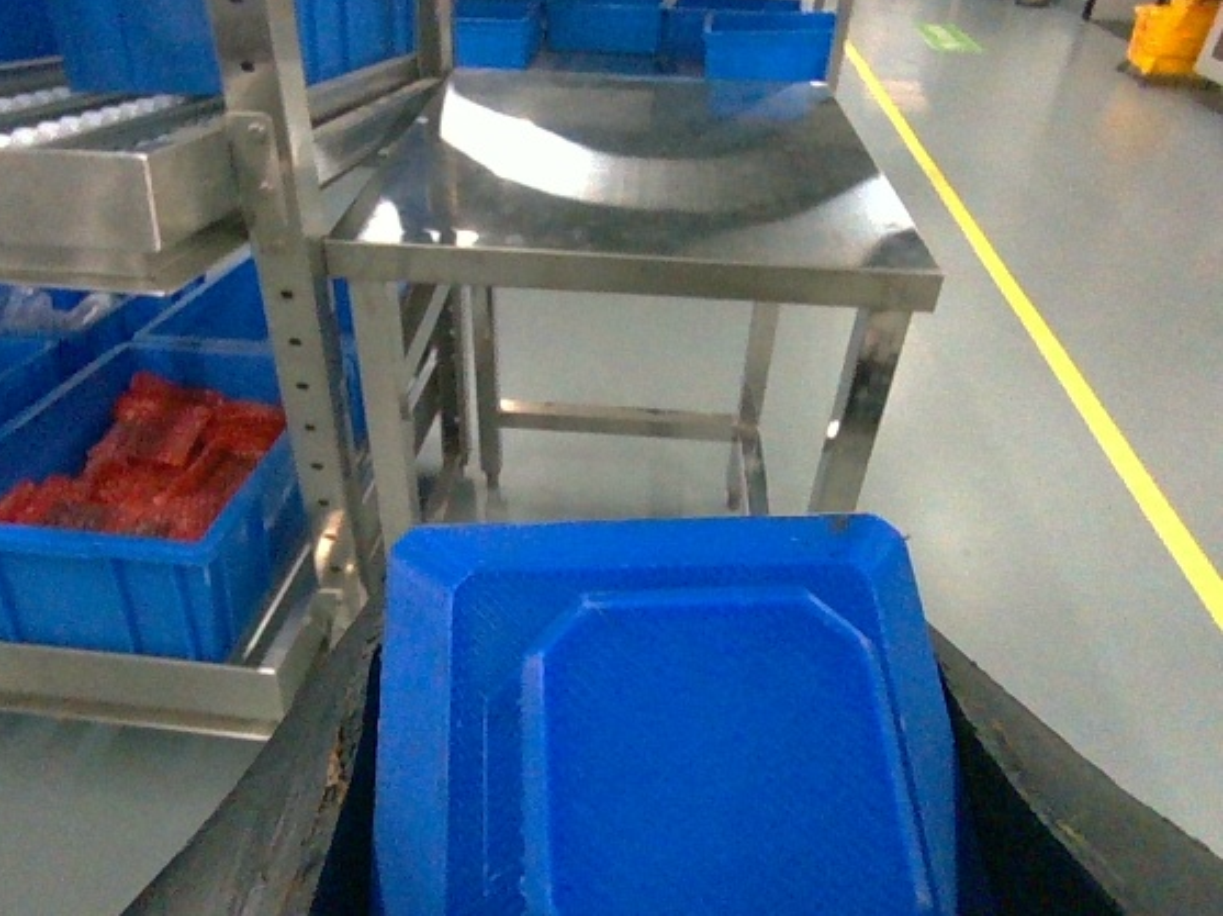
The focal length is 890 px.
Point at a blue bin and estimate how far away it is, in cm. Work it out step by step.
Pixel: (644, 717)
Edge pixels: (380, 716), (947, 716)
Span in pixels = 947 - 380 = 567 px
Physical span ≈ 4.6 cm
Distance = focal length * physical span / span in pixels = 890 * 4.6 / 567 = 7.2 cm
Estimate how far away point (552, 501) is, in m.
1.711
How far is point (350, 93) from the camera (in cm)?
102.5
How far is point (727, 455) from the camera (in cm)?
184.0
